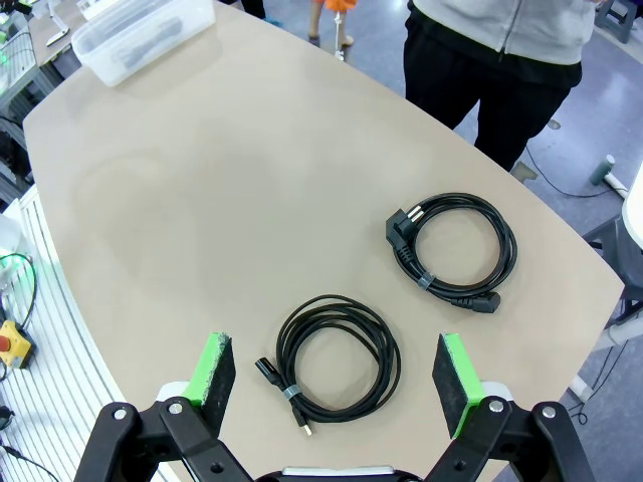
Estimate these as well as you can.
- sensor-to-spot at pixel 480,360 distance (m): 0.379
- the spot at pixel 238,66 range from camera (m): 0.616
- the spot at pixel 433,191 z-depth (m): 0.468
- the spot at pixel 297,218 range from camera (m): 0.472
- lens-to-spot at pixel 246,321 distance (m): 0.426
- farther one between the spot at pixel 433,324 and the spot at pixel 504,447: spot at pixel 433,324
